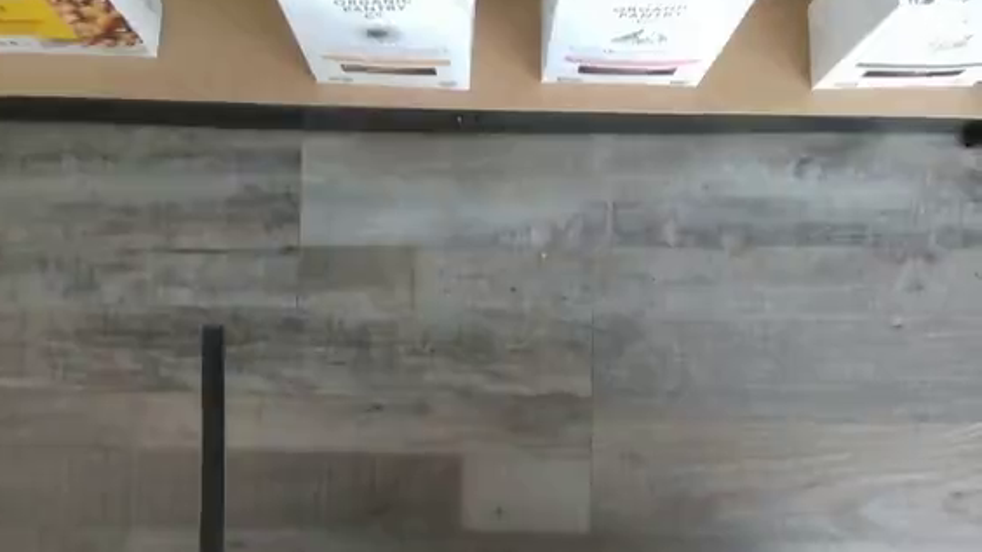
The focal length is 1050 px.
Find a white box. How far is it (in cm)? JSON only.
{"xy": [373, 7], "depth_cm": 66.2}
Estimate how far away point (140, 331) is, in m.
0.882
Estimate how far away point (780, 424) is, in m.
0.856
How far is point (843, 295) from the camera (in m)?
0.862
